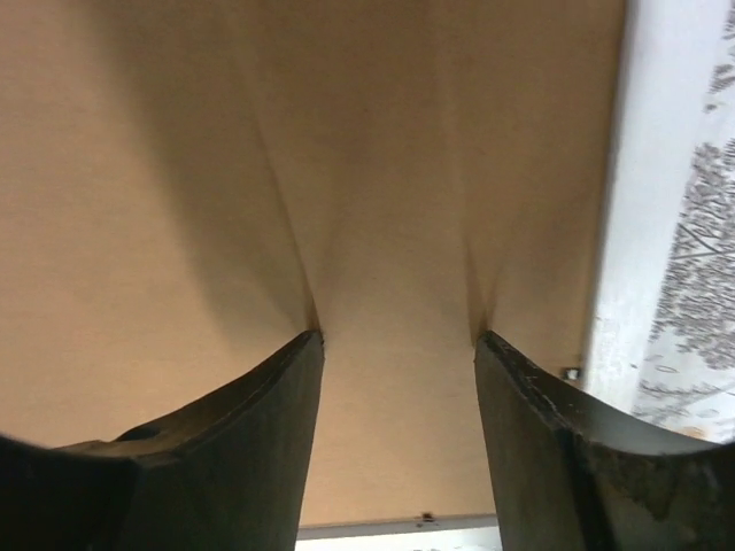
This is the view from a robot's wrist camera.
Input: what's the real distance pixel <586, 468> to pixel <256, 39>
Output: Roughly 102 mm
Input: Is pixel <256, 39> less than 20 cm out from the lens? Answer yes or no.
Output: Yes
